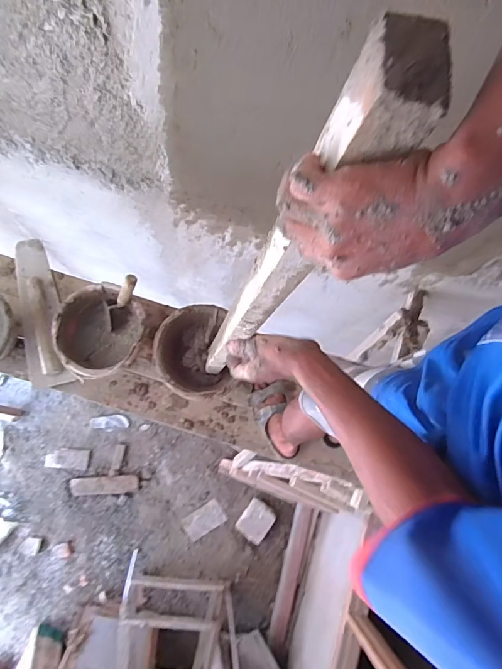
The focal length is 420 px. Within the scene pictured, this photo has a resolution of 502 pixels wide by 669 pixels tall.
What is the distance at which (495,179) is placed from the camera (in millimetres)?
229

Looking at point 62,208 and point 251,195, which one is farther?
point 62,208

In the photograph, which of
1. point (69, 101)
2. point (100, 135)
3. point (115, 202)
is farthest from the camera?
point (115, 202)

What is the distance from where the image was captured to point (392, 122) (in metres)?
0.23

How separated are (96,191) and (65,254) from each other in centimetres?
92.5

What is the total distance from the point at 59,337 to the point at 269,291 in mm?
812

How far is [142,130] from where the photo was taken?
995 mm

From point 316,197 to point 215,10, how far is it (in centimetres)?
57.0

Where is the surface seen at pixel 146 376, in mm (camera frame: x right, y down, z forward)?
(-321, 125, 1248)

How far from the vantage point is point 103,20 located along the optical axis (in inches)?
28.49

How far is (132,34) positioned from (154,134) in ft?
0.89

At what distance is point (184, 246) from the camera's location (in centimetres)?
162.6

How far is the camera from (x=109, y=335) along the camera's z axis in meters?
1.19

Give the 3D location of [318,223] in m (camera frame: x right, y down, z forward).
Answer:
(0.043, -0.072, 0.273)

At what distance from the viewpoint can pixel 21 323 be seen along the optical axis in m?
1.24

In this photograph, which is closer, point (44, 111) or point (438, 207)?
point (438, 207)

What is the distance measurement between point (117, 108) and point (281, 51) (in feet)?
1.48

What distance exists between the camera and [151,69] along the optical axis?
79.1cm

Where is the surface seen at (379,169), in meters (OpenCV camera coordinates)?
(0.073, -0.096, 0.247)

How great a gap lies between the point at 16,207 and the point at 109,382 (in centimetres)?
99.7

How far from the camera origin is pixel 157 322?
4.229 feet

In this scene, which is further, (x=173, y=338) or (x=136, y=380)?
(x=136, y=380)

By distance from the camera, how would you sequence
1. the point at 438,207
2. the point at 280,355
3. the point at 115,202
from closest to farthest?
the point at 438,207, the point at 280,355, the point at 115,202
